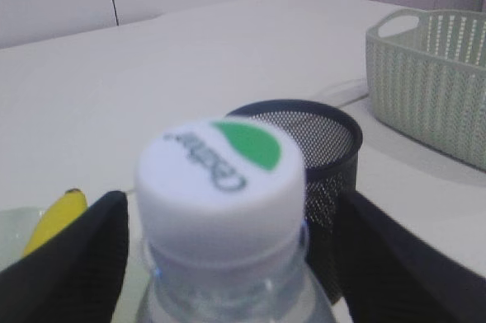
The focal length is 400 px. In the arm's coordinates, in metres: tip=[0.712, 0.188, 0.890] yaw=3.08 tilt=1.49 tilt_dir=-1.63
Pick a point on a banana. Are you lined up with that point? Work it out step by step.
Banana: at (50, 220)
Going straight down, the gripper lands: below the picture
Offset right in the picture ≈ -0.099 m
Offset up in the picture ≈ 0.081 m
Picture right, in the arm's axes = (cos(yaw), sin(yaw)) = (cos(3.08), sin(3.08)) = (-0.998, 0.062)
Picture up, in the arm's axes = (-sin(yaw), cos(yaw)) = (-0.062, -0.998)
Move = offset right * picture right + offset up * picture up = -0.099 * (-0.998, 0.062) + 0.081 * (-0.062, -0.998) = (0.094, -0.087) m
Target = tip + move = (0.712, 0.188) + (0.094, -0.087) = (0.806, 0.101) m
Length of the move = sqrt(0.094^2 + (-0.087)^2) = 0.128 m
Lined up (within 0.02 m)? 0.128 >= 0.02, so no
